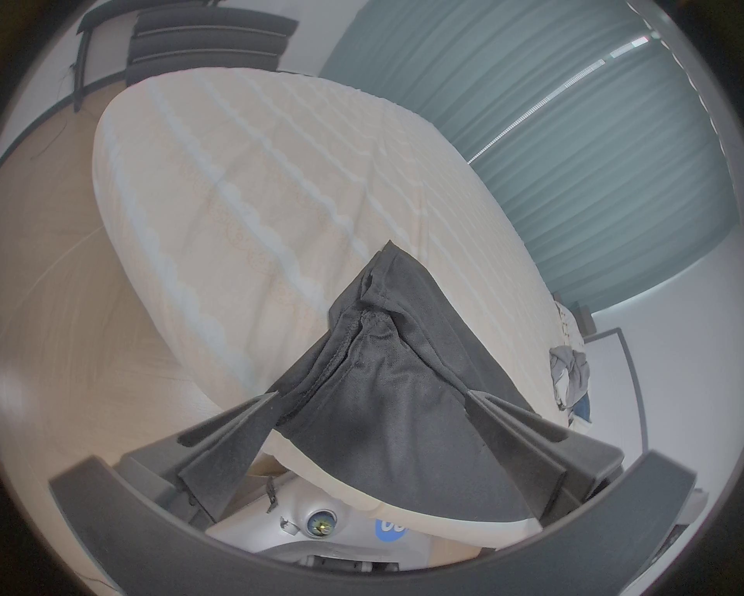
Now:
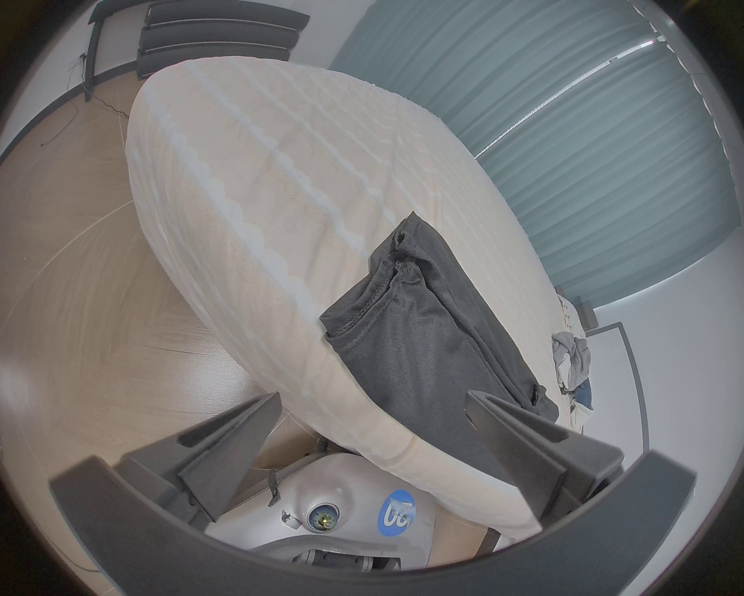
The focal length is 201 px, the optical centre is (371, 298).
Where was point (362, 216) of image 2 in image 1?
[323, 255]
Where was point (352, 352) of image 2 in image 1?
[304, 430]
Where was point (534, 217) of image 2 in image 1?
[530, 222]
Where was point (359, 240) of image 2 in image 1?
[317, 288]
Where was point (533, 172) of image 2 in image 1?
[528, 177]
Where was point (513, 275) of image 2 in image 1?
[508, 293]
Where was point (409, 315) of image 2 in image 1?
[377, 376]
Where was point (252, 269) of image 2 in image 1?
[190, 338]
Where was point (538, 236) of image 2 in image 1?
[535, 242]
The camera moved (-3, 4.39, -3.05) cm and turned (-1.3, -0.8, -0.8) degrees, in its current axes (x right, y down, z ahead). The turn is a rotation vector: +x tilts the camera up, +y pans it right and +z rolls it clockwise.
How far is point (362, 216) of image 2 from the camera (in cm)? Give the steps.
In image 1: (323, 255)
Lens distortion: small
With the camera's turn undone = (323, 255) rotated by (1.3, 0.8, 0.8) degrees = (326, 250)
Disparity in x = 326 − 362 = -36 px
Pixels from centre = 326 − 371 = -45 px
Depth = (focal length × move right − pixels from centre × move ahead) ÷ disparity = (201 × (-3) − (-45) × (-3.05)) ÷ (-36) = (-603 − 137.25) ÷ (-36) = -740.25 ÷ (-36) = 20.6 cm
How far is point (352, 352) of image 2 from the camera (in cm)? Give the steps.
In image 1: (304, 430)
Lens distortion: too large to triangulate
Depth by eye ≈ 14.8 cm
